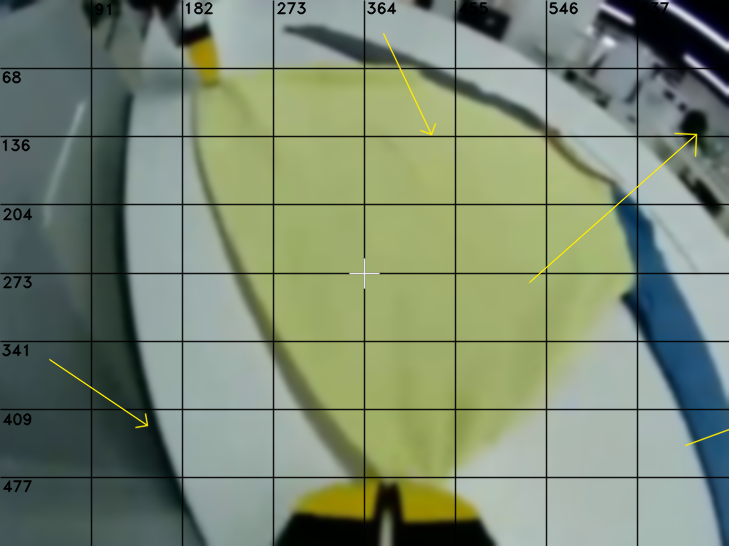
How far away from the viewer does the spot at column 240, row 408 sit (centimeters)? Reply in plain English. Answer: Approximately 12.1 centimetres.
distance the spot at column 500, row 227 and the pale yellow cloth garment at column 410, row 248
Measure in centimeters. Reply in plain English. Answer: Around 7.7 centimetres, point to point.
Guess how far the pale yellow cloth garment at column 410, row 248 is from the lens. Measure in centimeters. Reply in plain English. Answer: Close to 19.0 centimetres.
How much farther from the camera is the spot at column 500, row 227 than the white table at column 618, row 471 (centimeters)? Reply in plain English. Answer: Just about 10.2 centimetres.
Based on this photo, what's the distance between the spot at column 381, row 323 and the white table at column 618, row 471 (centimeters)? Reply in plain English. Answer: About 14.6 centimetres apart.
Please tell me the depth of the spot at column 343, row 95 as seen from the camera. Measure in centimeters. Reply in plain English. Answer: The camera is 30.6 centimetres from the spot at column 343, row 95.
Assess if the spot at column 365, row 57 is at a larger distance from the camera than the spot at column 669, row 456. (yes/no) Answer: Yes.
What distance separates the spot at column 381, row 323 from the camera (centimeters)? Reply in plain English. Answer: 15.1 centimetres or so.
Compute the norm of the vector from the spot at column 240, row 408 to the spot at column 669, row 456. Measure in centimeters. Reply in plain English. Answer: It comes to 24.8 centimetres.
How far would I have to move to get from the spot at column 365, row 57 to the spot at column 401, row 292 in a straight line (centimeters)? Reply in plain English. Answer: That's roughly 40.9 centimetres.
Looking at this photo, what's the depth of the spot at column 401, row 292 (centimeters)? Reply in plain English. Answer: Close to 16.5 centimetres.
